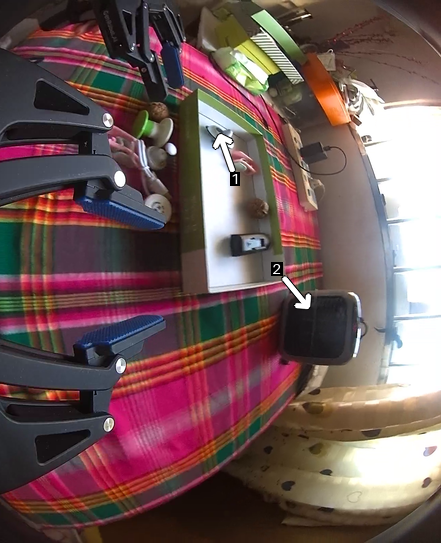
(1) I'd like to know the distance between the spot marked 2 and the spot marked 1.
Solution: 276 millimeters.
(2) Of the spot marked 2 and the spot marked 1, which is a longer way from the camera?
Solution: The spot marked 2.
